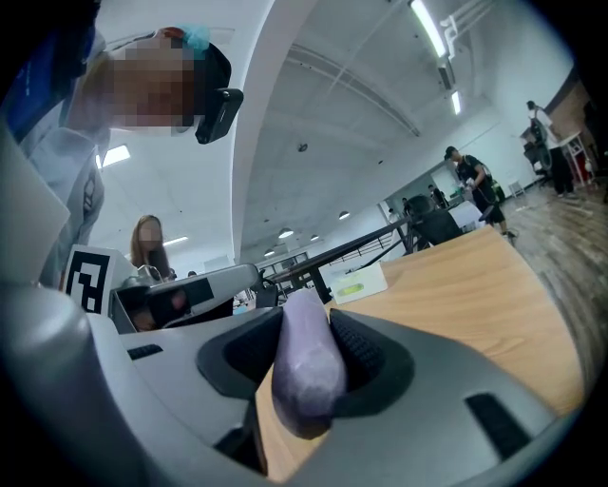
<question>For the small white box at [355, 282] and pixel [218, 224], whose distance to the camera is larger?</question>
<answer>Pixel [218, 224]</answer>
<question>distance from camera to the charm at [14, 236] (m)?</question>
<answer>I don't see the charm anywhere in the frame.</answer>
